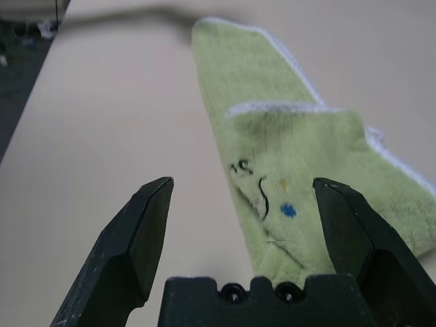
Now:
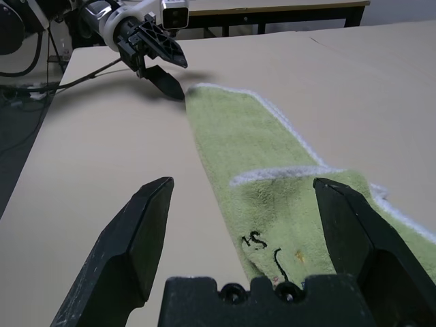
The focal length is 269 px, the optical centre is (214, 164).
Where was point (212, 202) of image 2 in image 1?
[208, 134]
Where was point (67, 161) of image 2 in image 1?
[71, 90]
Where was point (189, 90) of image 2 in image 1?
[196, 25]
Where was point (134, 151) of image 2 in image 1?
[136, 83]
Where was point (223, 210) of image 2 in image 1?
[217, 142]
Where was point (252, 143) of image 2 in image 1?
[254, 81]
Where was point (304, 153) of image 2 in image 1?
[307, 94]
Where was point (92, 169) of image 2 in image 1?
[95, 98]
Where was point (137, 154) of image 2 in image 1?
[139, 86]
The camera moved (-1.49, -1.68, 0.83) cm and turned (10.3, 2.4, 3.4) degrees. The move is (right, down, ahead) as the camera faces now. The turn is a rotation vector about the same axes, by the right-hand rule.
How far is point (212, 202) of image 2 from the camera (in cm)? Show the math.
Match in image 1: (208, 134)
Lens distortion: small
With the camera's turn undone = (208, 134) rotated by (-10.3, -2.4, -3.4) degrees = (196, 183)
Shift in y = 183 - 202 = -19 px
Pixels from centre = 183 - 164 = 19 px
Depth = (focal length * move down - pixels from centre * move ahead) / shift = (269 * (-1.68) - 19 * 0.83) / (-19) = (-451.92 - 15.77) / (-19) = -467.69 / (-19) = 24.6 cm
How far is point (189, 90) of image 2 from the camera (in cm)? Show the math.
Match in image 1: (196, 25)
Lens distortion: small
With the camera's turn undone = (196, 25) rotated by (-10.3, -2.4, -3.4) degrees = (180, 83)
Shift in x = 180 - 189 = -9 px, too small to triangulate
Depth by eye ~ 43.3 cm
